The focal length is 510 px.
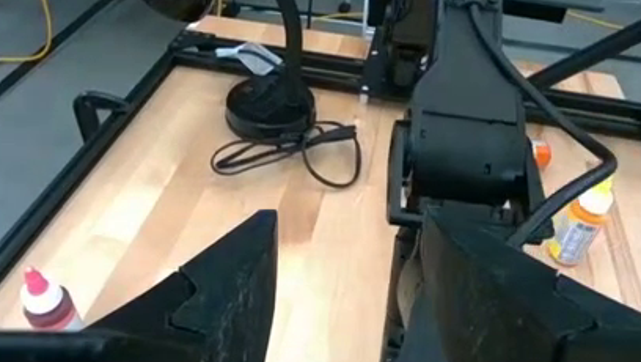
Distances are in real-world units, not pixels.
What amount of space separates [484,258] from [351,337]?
43.3 centimetres

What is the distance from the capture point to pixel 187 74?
0.794 m

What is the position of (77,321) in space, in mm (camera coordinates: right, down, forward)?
(-209, 120, 438)

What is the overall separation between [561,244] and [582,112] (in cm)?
29.4

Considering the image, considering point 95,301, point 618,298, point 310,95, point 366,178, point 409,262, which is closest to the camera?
point 409,262

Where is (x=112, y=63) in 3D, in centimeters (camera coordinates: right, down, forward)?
(-96.4, -54.2, 229.3)

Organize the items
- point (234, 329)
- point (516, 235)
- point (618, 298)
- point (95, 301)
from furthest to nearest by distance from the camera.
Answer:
point (618, 298), point (95, 301), point (516, 235), point (234, 329)

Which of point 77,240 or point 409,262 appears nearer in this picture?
point 409,262

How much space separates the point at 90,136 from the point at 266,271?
2.280 ft

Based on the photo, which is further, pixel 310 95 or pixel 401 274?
pixel 310 95

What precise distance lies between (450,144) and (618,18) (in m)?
3.352

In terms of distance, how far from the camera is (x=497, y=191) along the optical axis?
11.11 inches

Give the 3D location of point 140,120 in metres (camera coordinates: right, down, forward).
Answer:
(-0.253, -0.085, 0.704)

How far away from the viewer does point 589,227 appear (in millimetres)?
524

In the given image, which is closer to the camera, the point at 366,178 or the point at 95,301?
the point at 95,301

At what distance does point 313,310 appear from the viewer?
1.677ft

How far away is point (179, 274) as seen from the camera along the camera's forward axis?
0.242 ft

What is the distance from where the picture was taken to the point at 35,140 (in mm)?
1888

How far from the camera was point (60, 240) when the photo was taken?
0.550 meters

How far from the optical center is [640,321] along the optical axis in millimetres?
65

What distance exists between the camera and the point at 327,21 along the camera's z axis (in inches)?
91.83

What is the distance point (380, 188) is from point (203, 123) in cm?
26.4

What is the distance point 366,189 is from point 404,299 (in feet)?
1.170
